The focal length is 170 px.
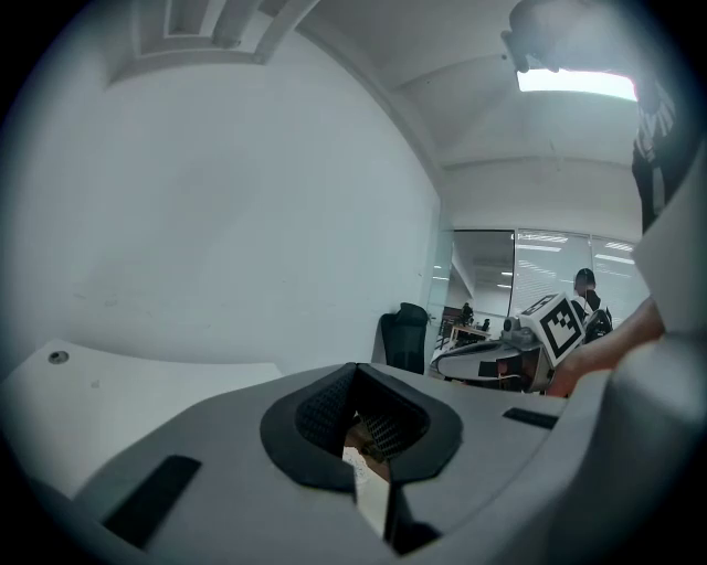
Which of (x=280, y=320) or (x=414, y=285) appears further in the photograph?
(x=414, y=285)

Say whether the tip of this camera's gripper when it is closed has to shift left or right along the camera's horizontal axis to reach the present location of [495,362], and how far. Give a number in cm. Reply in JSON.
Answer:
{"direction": "right", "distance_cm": 17.5}

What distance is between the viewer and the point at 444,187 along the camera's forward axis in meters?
2.323

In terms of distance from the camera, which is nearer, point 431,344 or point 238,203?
point 238,203

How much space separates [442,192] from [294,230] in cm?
254.7

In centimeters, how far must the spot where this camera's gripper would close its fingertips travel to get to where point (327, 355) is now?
85.0

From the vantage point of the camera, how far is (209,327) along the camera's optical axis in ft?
1.492

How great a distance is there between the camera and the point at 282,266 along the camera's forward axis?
637mm

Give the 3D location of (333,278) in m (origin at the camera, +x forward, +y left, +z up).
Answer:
(0.836, 0.110, 0.019)

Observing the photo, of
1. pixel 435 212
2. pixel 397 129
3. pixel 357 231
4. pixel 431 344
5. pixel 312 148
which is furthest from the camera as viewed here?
pixel 431 344

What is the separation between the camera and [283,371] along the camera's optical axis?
67.7 centimetres

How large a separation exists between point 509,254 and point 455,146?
183.8 centimetres

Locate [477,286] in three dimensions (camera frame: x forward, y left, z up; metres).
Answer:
(3.475, -2.950, -0.096)

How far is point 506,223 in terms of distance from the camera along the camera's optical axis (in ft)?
5.729

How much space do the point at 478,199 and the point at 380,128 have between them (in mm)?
1957

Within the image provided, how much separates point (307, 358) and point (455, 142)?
10.099ft

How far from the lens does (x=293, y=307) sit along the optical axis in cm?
69.3

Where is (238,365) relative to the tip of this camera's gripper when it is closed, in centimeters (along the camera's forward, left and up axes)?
(35.9, 40.9, -23.4)

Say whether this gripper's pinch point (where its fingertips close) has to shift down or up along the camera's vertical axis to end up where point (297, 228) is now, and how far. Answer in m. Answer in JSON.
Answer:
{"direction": "up", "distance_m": 0.279}

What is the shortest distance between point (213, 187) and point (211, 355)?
0.584 m

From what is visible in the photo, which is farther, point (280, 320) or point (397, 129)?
point (397, 129)

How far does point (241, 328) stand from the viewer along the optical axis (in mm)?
540

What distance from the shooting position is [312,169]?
659 millimetres

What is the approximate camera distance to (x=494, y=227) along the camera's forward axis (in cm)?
185.7

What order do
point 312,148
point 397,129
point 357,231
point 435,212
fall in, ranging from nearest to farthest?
point 312,148 < point 357,231 < point 397,129 < point 435,212

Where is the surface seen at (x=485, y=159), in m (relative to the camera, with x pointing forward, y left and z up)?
(1.776, -1.965, 1.857)

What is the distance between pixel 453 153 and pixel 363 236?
95.96 inches
